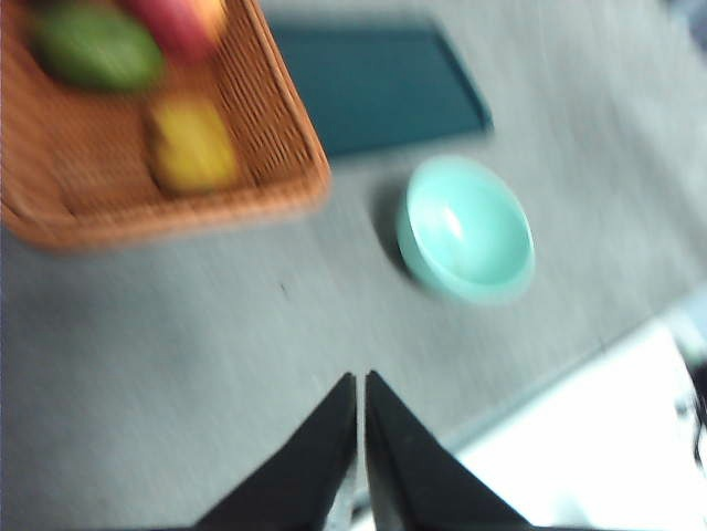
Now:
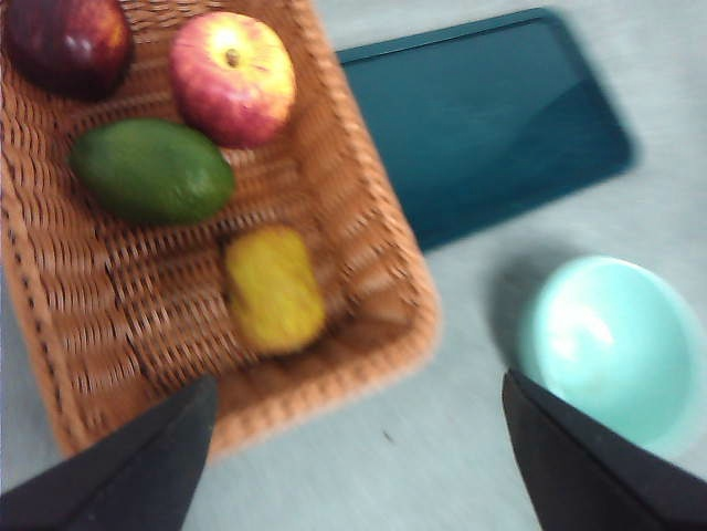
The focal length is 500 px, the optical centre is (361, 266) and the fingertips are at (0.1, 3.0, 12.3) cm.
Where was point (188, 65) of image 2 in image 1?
out of view
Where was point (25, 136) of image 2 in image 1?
out of view
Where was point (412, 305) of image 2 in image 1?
[305, 158]
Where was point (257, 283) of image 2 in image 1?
[179, 126]
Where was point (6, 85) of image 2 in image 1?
out of view
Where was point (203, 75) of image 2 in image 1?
out of view
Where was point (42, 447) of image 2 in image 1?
out of view
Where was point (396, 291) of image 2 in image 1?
[292, 150]
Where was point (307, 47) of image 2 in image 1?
out of view
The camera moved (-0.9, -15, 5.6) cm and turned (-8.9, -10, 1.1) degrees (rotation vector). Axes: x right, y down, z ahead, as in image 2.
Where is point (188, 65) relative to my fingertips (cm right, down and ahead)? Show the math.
In image 1: out of view, so can't triangulate
Estimated depth ≈ 26.8 cm
Right of the camera ≈ -9.2 cm
Down from the camera ≈ -10.6 cm
From the fingertips = (right, down, depth) - fingertips = (-9.2, -10.6, 26.8) - (0.1, 3.0, 12.3) = (-9.3, -13.6, 14.5) cm
If I closed now, would that point be between the fingertips? no
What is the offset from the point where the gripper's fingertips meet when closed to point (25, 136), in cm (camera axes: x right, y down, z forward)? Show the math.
In image 1: out of view, so can't triangulate
Estimated depth ≈ 26.3 cm
Right of the camera = (x - centre x) · depth / focal length = (25 - 361) · 26.3 / 500 = -17.7 cm
Down from the camera = (y - centre y) · depth / focal length = (136 - 266) · 26.3 / 500 = -6.8 cm
From the fingertips = (right, down, depth) - fingertips = (-17.7, -6.8, 26.3) - (0.1, 3.0, 12.3) = (-17.8, -9.8, 14.0) cm
If I closed now, would that point be between the fingertips? no
